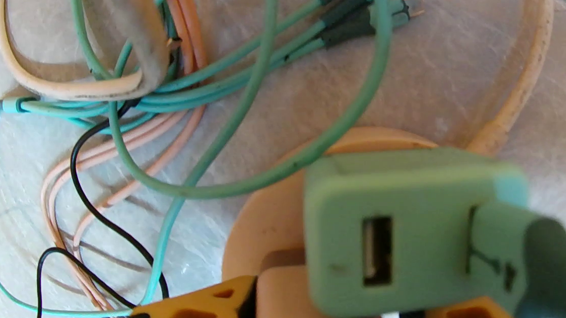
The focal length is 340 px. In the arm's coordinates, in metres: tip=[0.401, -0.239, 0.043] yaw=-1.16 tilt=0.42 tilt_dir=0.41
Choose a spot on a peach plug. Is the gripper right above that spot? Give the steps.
Peach plug: pixel (317, 316)
Spot straight below the gripper: (304, 273)
Error right in the picture ≈ 0.003 m
Error up in the picture ≈ 0.009 m, after correcting for the viewing angle (in raw pixels, the point is below the landing spot)
Picture right, in the arm's axes = (cos(yaw), sin(yaw)) = (cos(-1.16), sin(-1.16)) = (0.399, -0.917)
Picture up, in the arm's axes = (-sin(yaw), cos(yaw)) = (0.917, 0.399)
Move = error right × picture right + error up × picture up = 0.003 × (0.399, -0.917) + 0.009 × (0.917, 0.399) = (0.009, 0.001) m
Target = tip + move = (0.401, -0.239) + (0.009, 0.001) = (0.410, -0.238) m
Distance to move = √(0.009² + 0.001²) = 0.009 m
Lined up (within 0.02 m)? 0.009 < 0.02, so yes
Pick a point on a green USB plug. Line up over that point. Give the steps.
Green USB plug: pixel (413, 235)
Spot straight below the gripper: (304, 273)
Error right in the picture ≈ 0.018 m
Error up in the picture ≈ 0.029 m
Picture right, in the arm's axes = (cos(yaw), sin(yaw)) = (cos(-1.16), sin(-1.16)) = (0.399, -0.917)
Picture up, in the arm's axes = (-sin(yaw), cos(yaw)) = (0.917, 0.399)
Move = error right × picture right + error up × picture up = 0.018 × (0.399, -0.917) + 0.029 × (0.917, 0.399) = (0.034, -0.005) m
Target = tip + move = (0.401, -0.239) + (0.034, -0.005) = (0.435, -0.244) m
Distance to move = √(0.034² + (-0.005)²) = 0.034 m
Lined up before moving (within 0.02 m)? 0.034 ≥ 0.02, so no
